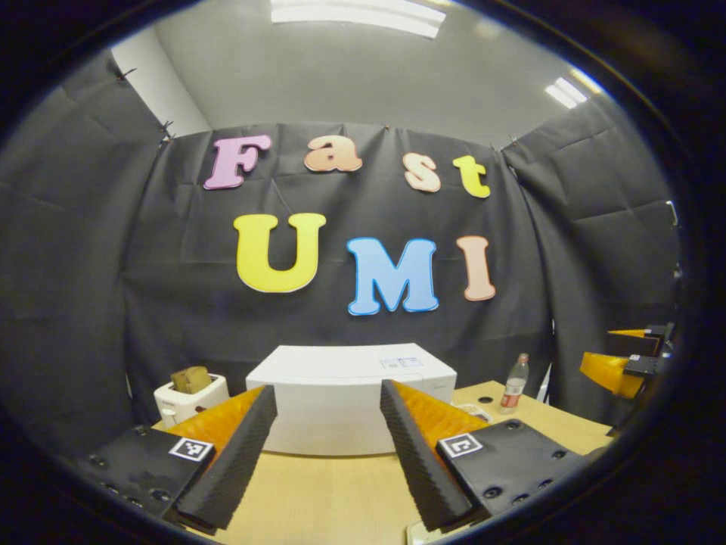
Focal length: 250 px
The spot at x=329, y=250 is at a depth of 91.6 cm.
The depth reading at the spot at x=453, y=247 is 101.4 cm.
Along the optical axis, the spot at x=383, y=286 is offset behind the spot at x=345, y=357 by 32.7 cm.
